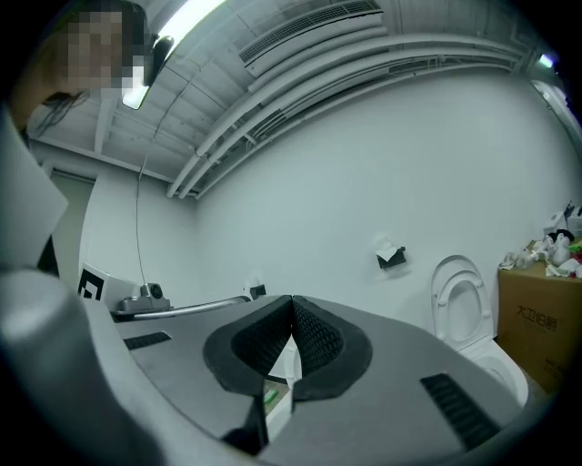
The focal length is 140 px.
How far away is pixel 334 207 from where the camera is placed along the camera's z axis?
102.9 centimetres

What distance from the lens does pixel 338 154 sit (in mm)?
1053

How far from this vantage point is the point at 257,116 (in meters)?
1.080

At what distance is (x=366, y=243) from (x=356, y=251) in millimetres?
91

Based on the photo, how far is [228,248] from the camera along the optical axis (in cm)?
156.0

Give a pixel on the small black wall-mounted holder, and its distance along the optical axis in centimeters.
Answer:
(394,260), 76.0 centimeters

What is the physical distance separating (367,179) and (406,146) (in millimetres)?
455

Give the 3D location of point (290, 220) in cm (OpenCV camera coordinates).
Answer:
(-0.9, -8.5, 119.7)

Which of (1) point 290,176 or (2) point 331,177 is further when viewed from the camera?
(1) point 290,176

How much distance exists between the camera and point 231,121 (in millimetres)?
1048

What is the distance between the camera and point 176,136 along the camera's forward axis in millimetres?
1228

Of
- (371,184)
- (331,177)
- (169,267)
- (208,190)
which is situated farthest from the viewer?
(208,190)

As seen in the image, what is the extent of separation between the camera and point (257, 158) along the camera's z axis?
150.7 centimetres

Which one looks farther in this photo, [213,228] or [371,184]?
[213,228]

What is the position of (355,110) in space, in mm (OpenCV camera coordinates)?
(614, -1159, 1006)

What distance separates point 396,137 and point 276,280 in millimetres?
1601

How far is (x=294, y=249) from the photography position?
1150 millimetres

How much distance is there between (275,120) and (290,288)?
1.692 m
